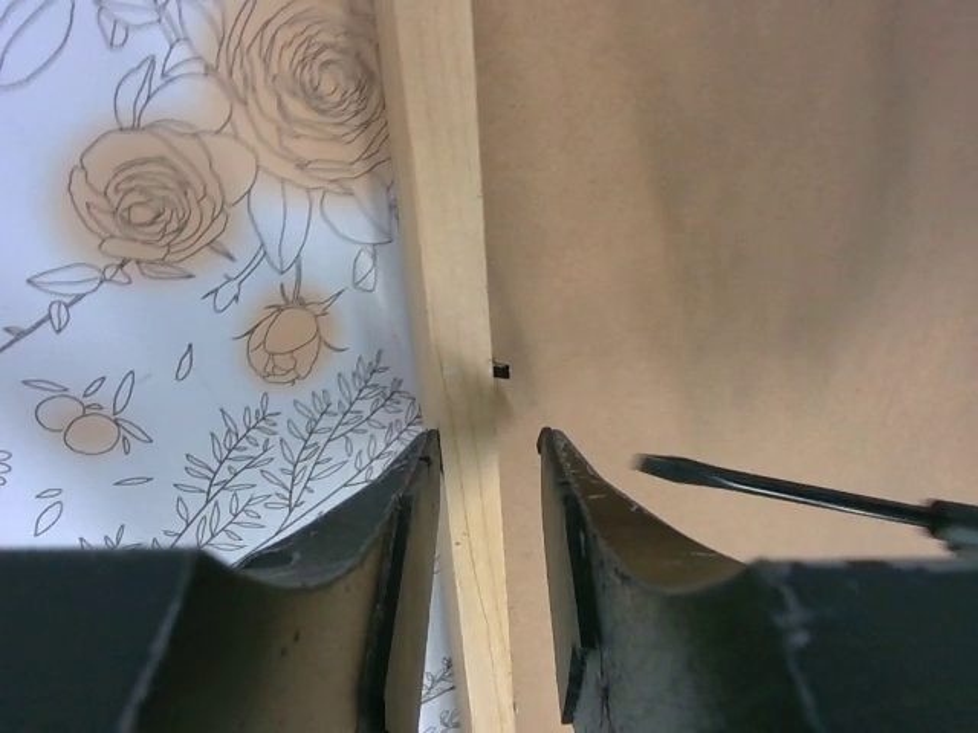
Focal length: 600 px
Along the approach direction, how far must the gripper still advance to reach the light wooden strip at x=425, y=34 in cm?
4.4 cm.
Do I correct left or right to get aligned with the screwdriver at x=949, y=523?
Right.
Tell me which way, left or right, the TCP should go for the light wooden strip at x=425, y=34.
Left.
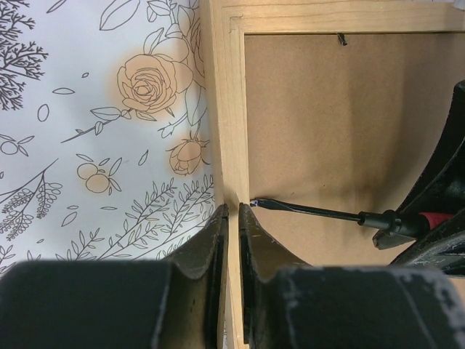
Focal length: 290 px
Along the approach direction, how far must the gripper still advance to reach the small black clip at x=341, y=36 in cm?
7.9 cm.
Do I correct left or right to get aligned with the brown backing board at x=346, y=120?
Right.
Tell me which way, left or right, the TCP should go for the screwdriver at x=409, y=225.
Right.
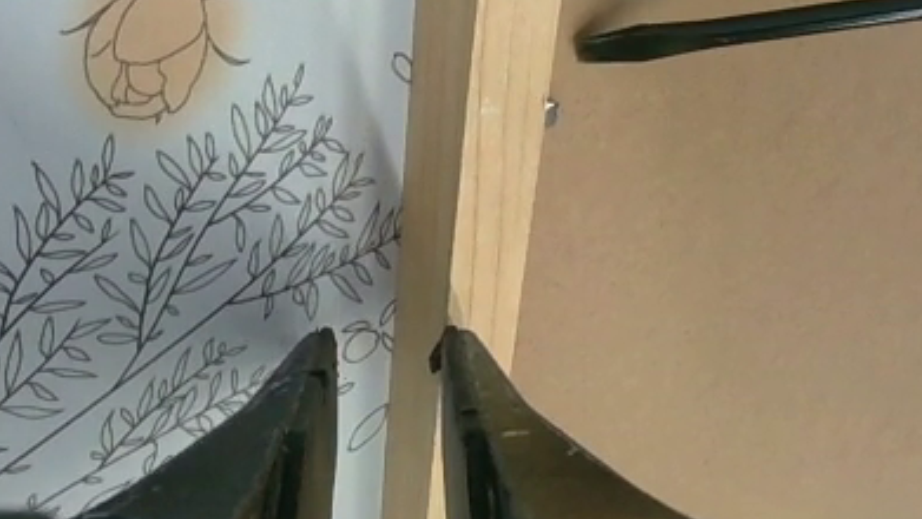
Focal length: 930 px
Along the approach direction, how far must the gripper still advance to reach the brown backing board at x=833, y=277 in cm?
5.4 cm.
Do I correct left or right to get aligned with the brown backing board at x=833, y=277?
Right.
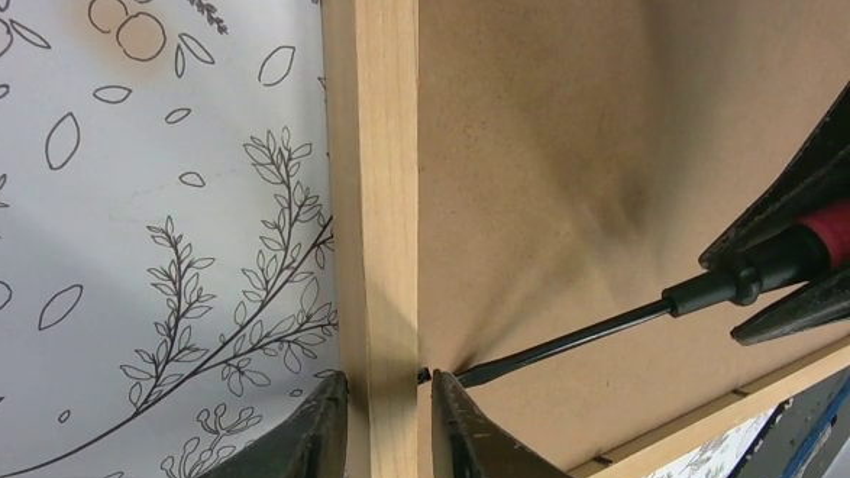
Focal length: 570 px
Along the approach direction, how far must the gripper still advance to reach the brown backing board at x=610, y=110 in cm?
7.4 cm.
Do I correct left or right to get aligned with the brown backing board at x=610, y=110?
Right.
